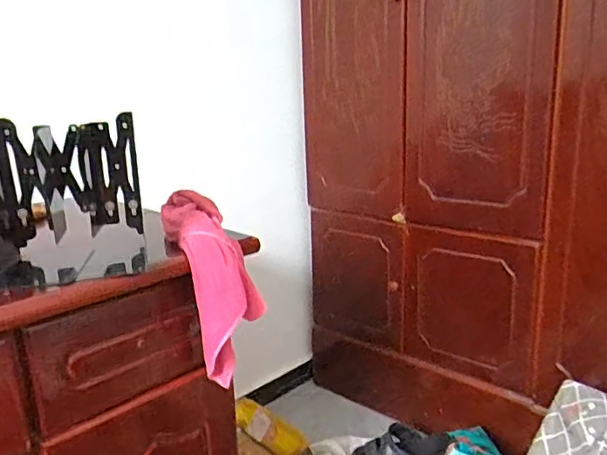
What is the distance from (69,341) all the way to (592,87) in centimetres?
108.9

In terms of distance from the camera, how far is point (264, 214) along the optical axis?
1.774m

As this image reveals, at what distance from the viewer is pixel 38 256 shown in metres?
0.758

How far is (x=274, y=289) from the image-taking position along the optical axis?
184.7cm

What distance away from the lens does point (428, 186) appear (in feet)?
4.596

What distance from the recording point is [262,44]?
1.590 metres

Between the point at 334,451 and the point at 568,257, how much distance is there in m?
0.781

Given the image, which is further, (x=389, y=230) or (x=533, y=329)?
(x=389, y=230)

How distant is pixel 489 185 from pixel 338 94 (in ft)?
1.670

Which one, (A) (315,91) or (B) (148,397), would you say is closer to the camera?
(B) (148,397)

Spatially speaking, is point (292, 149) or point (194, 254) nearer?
point (194, 254)

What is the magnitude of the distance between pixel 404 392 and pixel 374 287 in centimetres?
36.4

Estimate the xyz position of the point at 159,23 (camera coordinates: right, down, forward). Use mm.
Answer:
(-429, -606, 1542)

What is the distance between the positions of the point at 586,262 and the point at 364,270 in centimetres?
62.7

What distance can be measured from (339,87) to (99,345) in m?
1.064

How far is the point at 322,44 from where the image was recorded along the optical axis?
1.516 metres

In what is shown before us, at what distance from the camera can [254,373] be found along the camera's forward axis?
1938 mm

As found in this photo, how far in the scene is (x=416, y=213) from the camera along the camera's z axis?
145.6 centimetres

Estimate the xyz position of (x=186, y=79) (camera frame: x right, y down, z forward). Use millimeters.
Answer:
(-366, -462, 1617)

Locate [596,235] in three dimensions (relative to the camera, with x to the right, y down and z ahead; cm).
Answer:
(64.6, 1.8, 113.4)

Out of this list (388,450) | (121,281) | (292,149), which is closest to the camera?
(121,281)

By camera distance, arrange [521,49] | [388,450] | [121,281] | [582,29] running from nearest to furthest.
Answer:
1. [121,281]
2. [582,29]
3. [521,49]
4. [388,450]

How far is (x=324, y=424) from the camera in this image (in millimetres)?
1589
